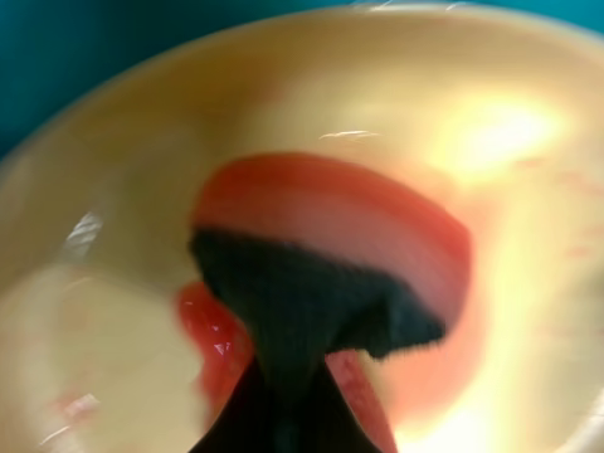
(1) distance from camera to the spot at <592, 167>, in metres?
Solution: About 0.097 m from the camera.
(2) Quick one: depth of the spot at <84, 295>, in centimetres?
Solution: Around 9.4 cm.
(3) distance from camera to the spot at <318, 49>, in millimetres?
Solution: Roughly 81 mm from the viewpoint.
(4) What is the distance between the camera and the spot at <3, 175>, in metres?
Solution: Close to 0.082 m.
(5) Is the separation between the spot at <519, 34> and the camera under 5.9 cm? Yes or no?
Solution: no
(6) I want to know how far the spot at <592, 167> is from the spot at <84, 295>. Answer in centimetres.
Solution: Roughly 12.3 cm.
